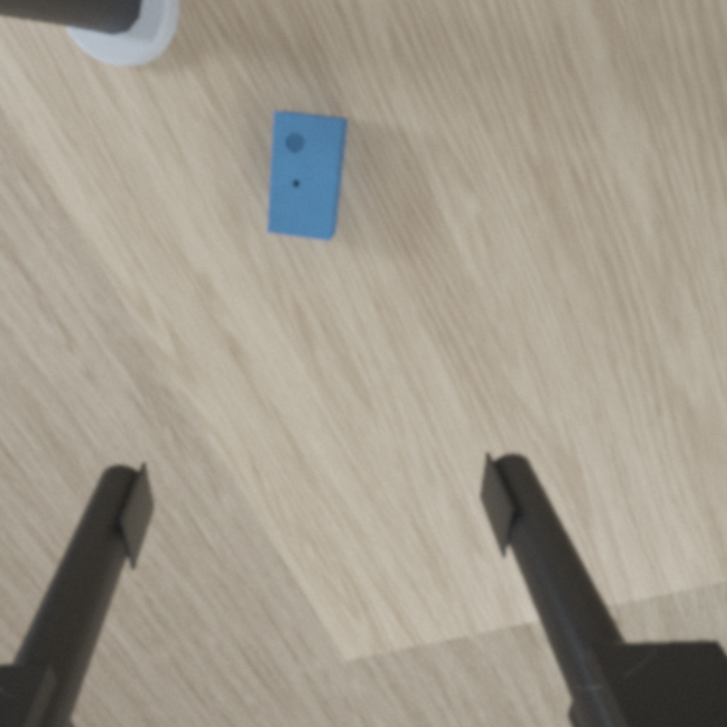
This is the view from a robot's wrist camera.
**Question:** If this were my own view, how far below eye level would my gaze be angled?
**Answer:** 65 deg

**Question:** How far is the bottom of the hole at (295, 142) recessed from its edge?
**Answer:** 6mm

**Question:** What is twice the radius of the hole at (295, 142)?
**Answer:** 14mm

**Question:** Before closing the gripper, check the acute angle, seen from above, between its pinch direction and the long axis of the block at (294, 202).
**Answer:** 83 deg

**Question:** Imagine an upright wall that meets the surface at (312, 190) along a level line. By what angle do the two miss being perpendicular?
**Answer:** 0 deg

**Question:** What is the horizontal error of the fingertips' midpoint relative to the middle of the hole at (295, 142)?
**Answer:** 94mm

